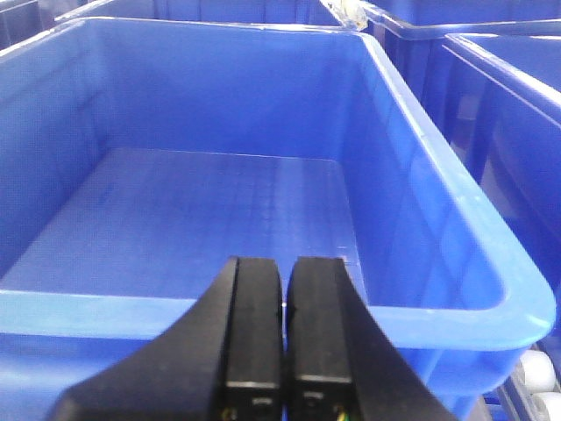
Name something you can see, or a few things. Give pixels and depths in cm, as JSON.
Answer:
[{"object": "empty blue crate", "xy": [455, 229], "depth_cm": 20.1}]

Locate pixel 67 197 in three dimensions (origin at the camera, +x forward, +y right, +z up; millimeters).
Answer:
(441, -206, -7)

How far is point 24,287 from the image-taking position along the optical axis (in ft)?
1.135

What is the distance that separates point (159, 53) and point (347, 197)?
0.262 metres

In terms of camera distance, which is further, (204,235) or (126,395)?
(204,235)

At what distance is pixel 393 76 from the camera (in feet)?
1.155

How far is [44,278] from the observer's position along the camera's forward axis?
351mm

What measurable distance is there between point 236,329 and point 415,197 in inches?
7.65

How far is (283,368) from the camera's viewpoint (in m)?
0.081

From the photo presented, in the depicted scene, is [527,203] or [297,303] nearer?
[297,303]

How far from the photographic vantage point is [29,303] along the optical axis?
14.2 cm

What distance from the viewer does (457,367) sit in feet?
0.512

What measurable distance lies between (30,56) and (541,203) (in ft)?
1.377

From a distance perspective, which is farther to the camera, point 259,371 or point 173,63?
point 173,63

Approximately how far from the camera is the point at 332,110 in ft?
1.663

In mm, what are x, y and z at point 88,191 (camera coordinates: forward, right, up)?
(457, -193, -1)

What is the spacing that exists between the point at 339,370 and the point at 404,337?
72 millimetres

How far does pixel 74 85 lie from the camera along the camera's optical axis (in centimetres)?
43.7
